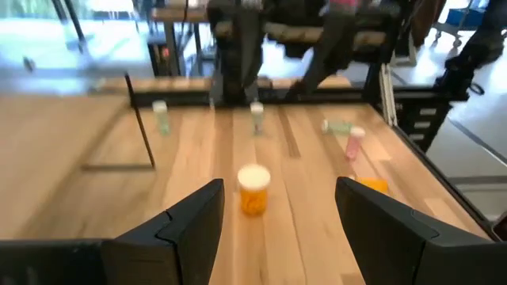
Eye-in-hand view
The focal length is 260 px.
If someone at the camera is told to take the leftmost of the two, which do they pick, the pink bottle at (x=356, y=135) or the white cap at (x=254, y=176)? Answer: the white cap
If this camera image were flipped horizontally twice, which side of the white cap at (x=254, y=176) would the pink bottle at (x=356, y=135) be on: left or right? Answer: right
